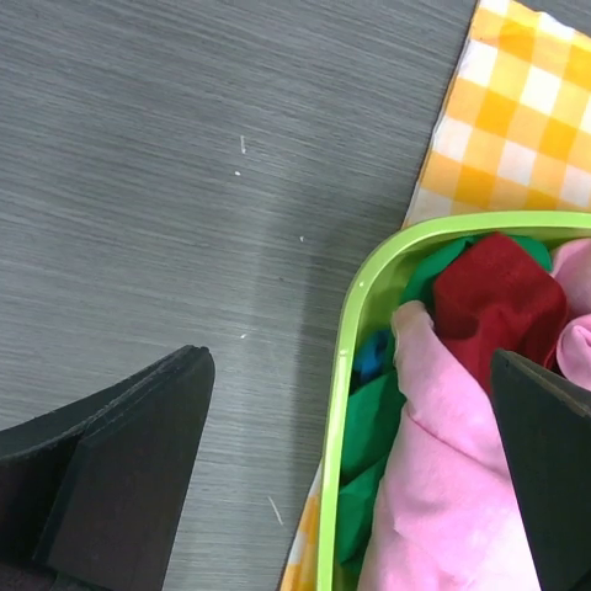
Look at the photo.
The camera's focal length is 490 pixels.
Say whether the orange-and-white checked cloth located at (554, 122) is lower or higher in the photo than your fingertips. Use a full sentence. The orange-and-white checked cloth located at (554, 122) is higher in the photo.
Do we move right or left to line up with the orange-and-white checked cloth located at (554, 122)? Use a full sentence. The orange-and-white checked cloth located at (554, 122) is positioned to the gripper's right.
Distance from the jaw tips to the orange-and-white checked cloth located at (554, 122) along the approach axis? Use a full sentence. Depth-wise, along the approach, the orange-and-white checked cloth located at (554, 122) lies in front of the fingers by 22.6 centimeters.
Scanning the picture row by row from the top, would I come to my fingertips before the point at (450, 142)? No.
